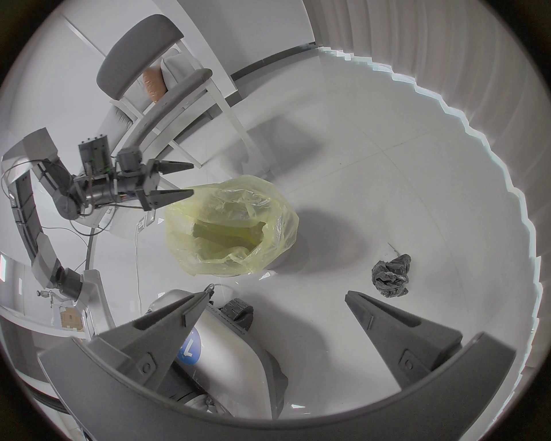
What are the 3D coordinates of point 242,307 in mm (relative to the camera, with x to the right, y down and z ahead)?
(-93, 251, 389)

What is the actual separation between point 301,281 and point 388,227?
319 mm

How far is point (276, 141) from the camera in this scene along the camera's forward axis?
0.676 metres

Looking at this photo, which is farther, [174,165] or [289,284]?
[289,284]

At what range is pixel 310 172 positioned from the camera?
0.550 m

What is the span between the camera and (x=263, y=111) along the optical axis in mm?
827

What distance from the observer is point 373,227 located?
0.410 metres

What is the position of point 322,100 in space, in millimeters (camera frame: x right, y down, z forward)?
(274, -680, 683)

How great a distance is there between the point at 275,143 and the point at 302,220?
1.387 ft

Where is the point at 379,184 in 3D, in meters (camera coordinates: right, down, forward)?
(0.362, -0.126, 0.441)

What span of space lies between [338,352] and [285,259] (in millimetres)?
338

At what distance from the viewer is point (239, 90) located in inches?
44.35

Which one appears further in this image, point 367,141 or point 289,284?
point 367,141

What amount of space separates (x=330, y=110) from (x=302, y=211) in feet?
1.930

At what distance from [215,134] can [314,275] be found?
1.080 metres

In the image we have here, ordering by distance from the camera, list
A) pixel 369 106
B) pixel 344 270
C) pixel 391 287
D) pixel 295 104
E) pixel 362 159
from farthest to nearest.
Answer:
1. pixel 295 104
2. pixel 369 106
3. pixel 362 159
4. pixel 344 270
5. pixel 391 287

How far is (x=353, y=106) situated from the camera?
596 millimetres

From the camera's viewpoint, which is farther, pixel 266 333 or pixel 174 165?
pixel 266 333

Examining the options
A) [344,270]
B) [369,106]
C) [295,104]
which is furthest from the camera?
[295,104]

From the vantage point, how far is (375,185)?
444 mm

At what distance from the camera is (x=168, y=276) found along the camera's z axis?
0.653 meters

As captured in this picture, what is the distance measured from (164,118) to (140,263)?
3.282 feet

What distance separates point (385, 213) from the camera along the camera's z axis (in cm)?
40.7
